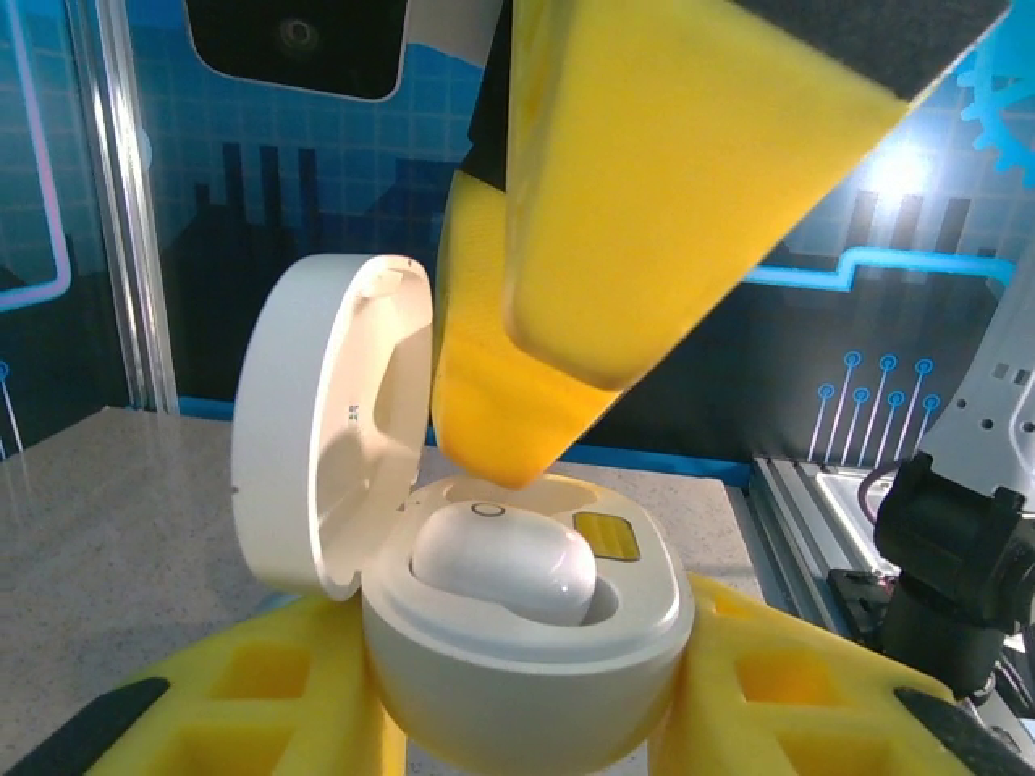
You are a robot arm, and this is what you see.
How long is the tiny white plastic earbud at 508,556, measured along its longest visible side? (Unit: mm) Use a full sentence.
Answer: A ruler laid along the tiny white plastic earbud at 508,556 would read about 23 mm.
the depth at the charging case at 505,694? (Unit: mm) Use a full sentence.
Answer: From where the picture was taken, the charging case at 505,694 is about 67 mm away.
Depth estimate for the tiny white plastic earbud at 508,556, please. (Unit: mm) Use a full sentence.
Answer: Along the camera's viewing axis, the tiny white plastic earbud at 508,556 is 76 mm out.
